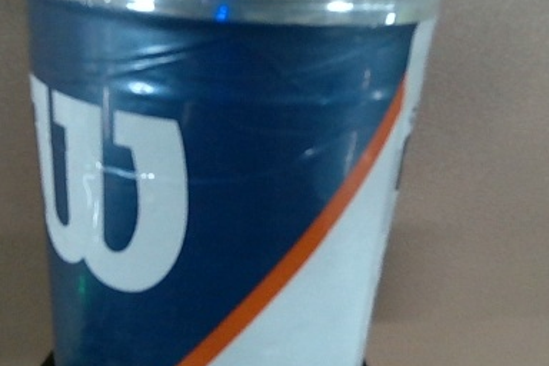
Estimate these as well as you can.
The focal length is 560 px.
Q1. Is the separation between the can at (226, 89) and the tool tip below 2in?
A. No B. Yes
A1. A

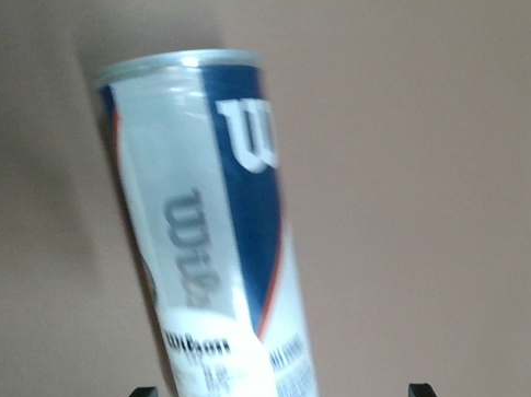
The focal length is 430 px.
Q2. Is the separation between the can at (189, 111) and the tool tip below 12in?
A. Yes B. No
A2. A

